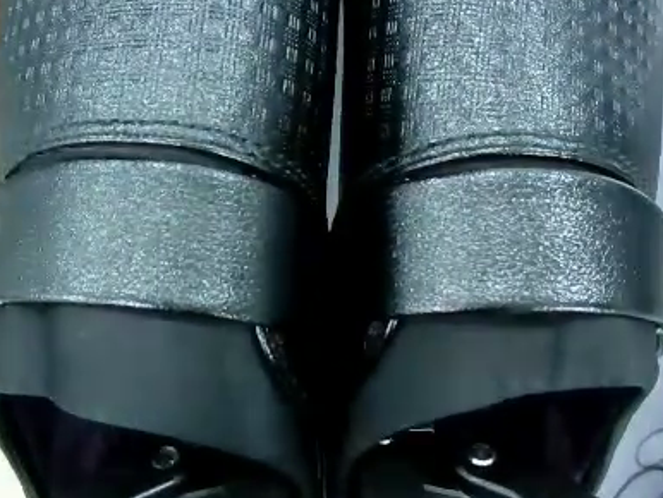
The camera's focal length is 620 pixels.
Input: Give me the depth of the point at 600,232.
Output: Maybe 9.2 centimetres.
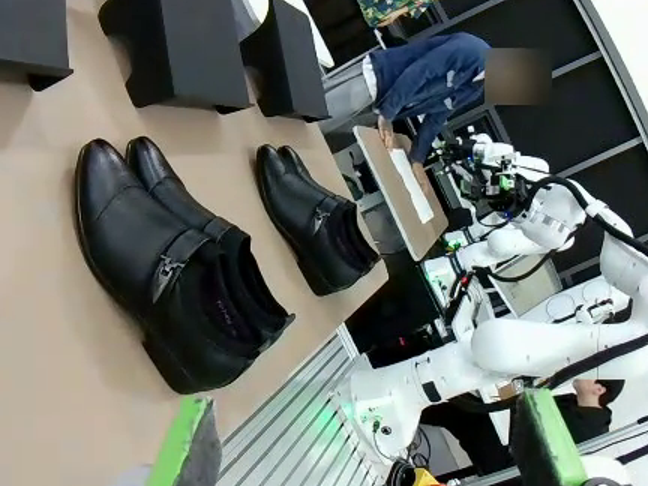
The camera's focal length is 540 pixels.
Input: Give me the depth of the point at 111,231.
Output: Maybe 47.7 centimetres.
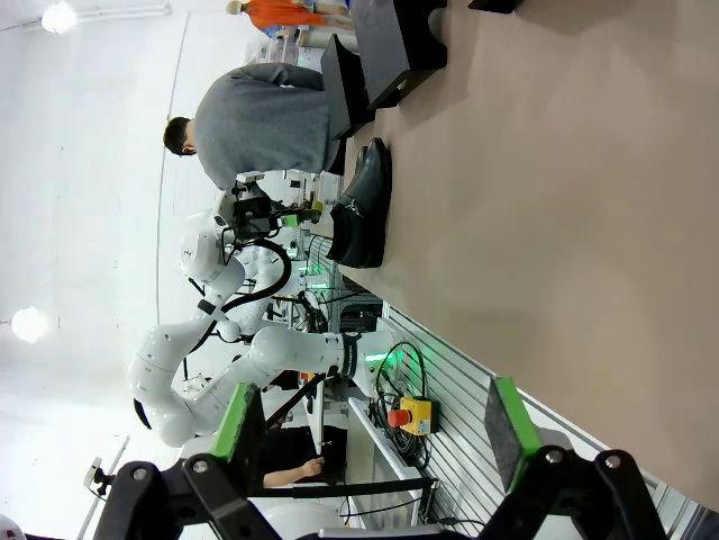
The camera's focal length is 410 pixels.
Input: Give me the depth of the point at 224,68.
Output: Maybe 468.3 centimetres.
